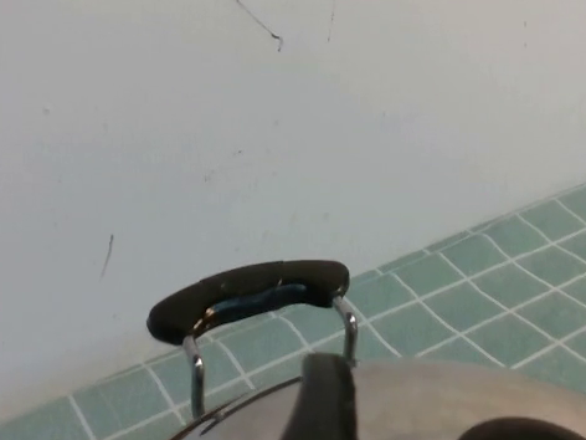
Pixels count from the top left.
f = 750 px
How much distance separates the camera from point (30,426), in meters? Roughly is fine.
0.48 m
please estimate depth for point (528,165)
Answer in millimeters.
718 mm
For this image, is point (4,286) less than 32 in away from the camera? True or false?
True
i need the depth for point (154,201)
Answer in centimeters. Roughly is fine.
48 cm
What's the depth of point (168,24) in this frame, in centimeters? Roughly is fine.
43 cm
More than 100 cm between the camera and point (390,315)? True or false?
False
